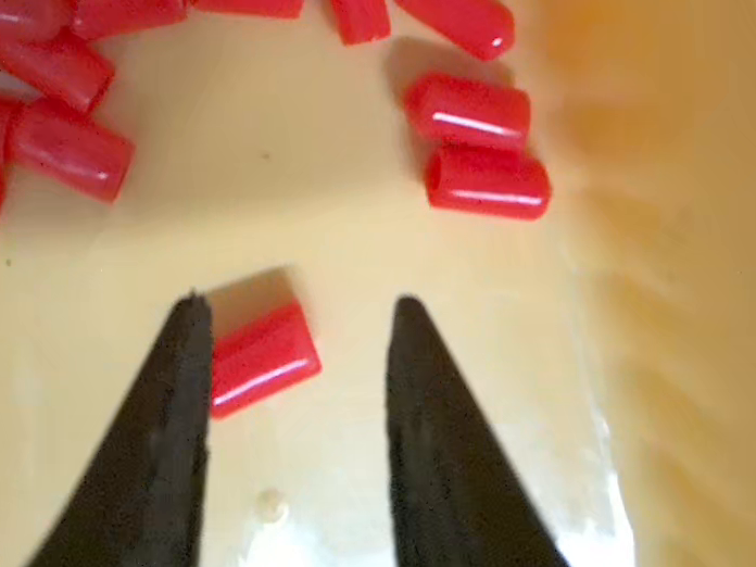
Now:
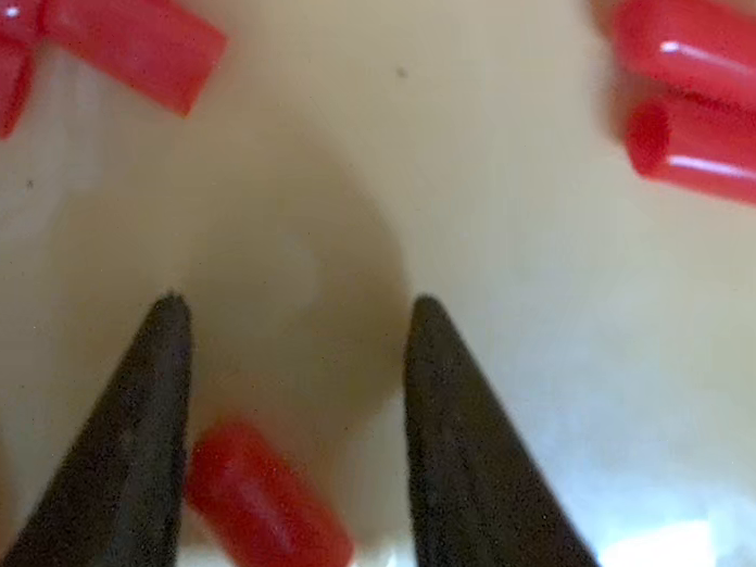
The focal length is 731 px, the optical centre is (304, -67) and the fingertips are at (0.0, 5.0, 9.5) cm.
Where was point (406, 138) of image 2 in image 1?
[271, 200]
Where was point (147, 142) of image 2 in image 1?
[86, 224]
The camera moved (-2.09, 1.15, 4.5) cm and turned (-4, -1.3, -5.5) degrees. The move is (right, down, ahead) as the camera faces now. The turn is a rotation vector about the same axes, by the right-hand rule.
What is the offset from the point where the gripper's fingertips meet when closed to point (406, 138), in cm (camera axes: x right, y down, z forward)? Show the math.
Match in image 1: (271, 200)
Lens distortion: small
With the camera's turn undone = (271, 200) rotated by (4, 1.3, 5.5) degrees = (266, 140)
Disparity in x = 266 - 406 = -140 px
Pixels from centre = 266 - 304 = -38 px
Depth = (focal length * move right - pixels from centre * move ahead) / disparity = (731 * (-2.09) - (-38) * 4.5) / (-140) = (-1527.79 - (-171)) / (-140) = -1356.79 / (-140) = 9.7 cm
Right of the camera ~ 1.4 cm
Down from the camera ~ 2.5 cm
From the fingertips = (right, down, depth) - fingertips = (1.4, 2.5, 9.7) - (0.0, 5.0, 9.5) = (1.4, -2.5, 0.2) cm
Would the fingertips close on that exact spot? no
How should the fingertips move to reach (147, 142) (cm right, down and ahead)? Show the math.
Match in image 1: (86, 224)
Lens distortion: small
With the camera's turn undone = (86, 224) rotated by (4, 1.3, 5.5) degrees = (85, 144)
Disparity in x = 85 - 147 = -62 px
Pixels from centre = 85 - 304 = -219 px
Depth = (focal length * move right - pixels from centre * move ahead) / disparity = (731 * (-2.09) - (-219) * 4.5) / (-62) = (-1527.79 - (-985.5)) / (-62) = -542.29 / (-62) = 8.7 cm
Right of the camera = (x - centre x) * depth / focal length = (147 - 304) * 8.7 / 731 = -1.9 cm
Down from the camera = (y - centre y) * depth / focal length = (142 - (-67)) * 8.7 / 731 = 2.5 cm
From the fingertips = (right, down, depth) - fingertips = (-1.9, 2.5, 8.7) - (0.0, 5.0, 9.5) = (-1.9, -2.5, -0.8) cm
Would the fingertips close on that exact spot? no
